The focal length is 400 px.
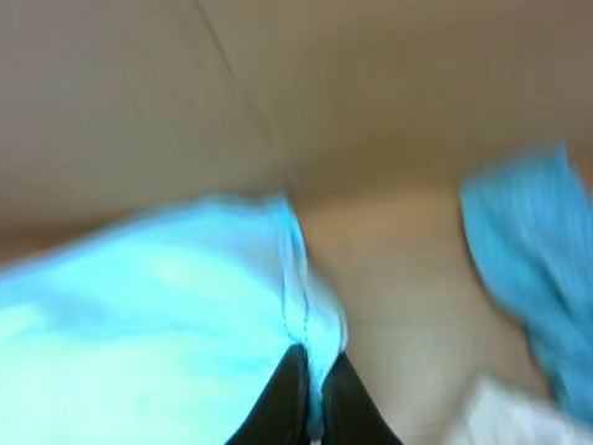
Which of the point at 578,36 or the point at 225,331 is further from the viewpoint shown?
the point at 225,331

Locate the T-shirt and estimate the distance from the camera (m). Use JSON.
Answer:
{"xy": [108, 323], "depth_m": 0.472}

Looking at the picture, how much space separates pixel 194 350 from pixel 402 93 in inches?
13.51

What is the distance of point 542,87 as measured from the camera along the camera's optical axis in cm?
37.4

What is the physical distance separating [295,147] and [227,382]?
0.263 meters

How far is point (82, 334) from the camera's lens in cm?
47.2

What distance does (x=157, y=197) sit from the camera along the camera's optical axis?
1.810 ft

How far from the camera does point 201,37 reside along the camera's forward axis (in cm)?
32.2

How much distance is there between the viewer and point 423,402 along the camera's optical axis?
0.428 metres

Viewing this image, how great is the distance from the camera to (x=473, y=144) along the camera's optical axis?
1.492ft

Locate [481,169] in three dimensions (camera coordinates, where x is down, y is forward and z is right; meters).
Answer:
(-0.066, 0.493, 0.233)

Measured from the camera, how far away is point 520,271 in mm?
424

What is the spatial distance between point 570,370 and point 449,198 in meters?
0.238

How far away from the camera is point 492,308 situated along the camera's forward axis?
0.451m

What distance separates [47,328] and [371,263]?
0.396 meters

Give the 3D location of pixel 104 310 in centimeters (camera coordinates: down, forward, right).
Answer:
(10.3, 47.7, -22.4)

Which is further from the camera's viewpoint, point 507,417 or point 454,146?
point 454,146

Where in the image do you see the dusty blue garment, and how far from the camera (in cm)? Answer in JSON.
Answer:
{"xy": [565, 272], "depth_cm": 38.8}

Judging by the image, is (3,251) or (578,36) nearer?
(578,36)
